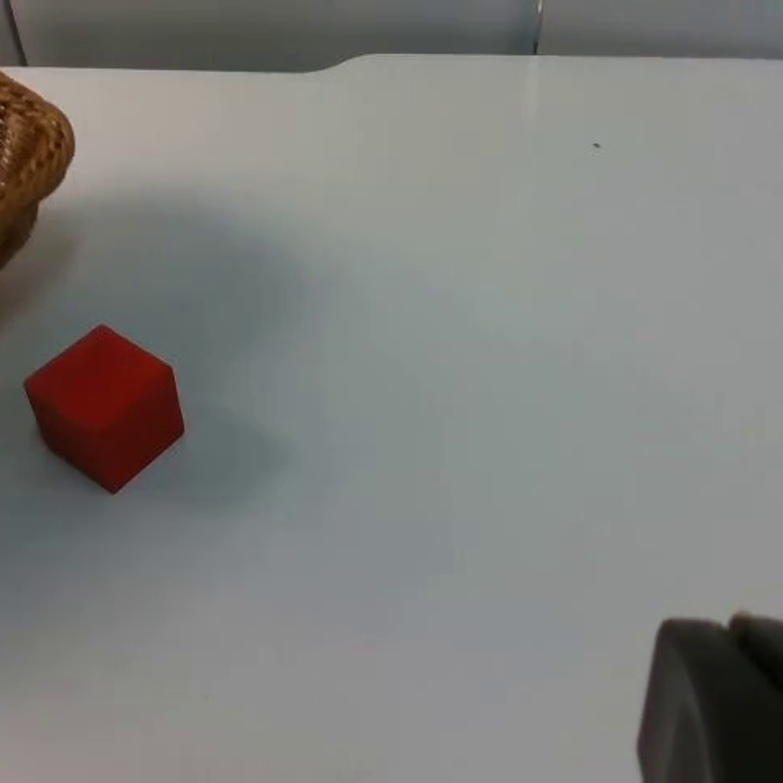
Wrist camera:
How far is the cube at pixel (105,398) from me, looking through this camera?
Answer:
That's 45.7 cm.
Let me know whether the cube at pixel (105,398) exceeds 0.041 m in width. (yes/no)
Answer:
yes
